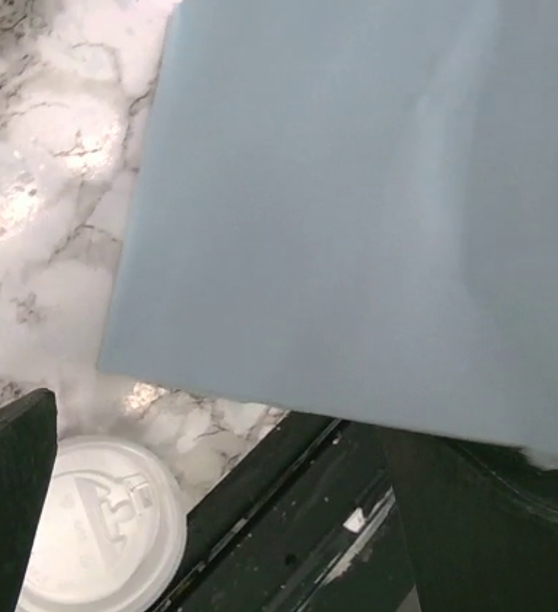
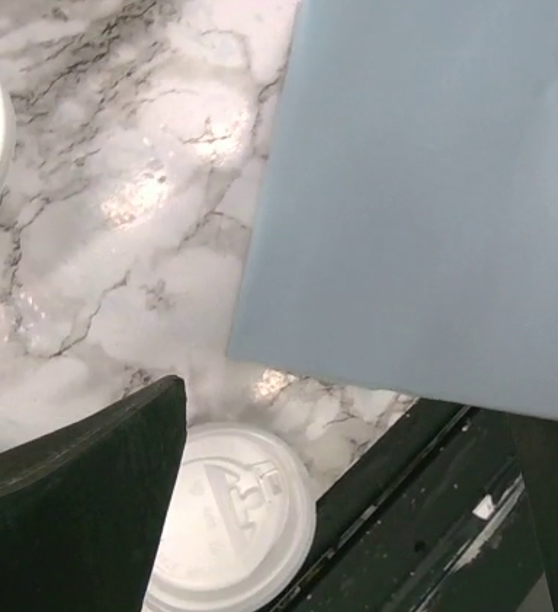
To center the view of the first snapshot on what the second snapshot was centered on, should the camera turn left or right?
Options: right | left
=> left
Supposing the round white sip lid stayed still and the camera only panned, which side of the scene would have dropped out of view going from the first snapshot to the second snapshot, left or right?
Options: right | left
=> right
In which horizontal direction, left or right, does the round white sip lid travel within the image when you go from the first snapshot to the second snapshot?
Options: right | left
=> right
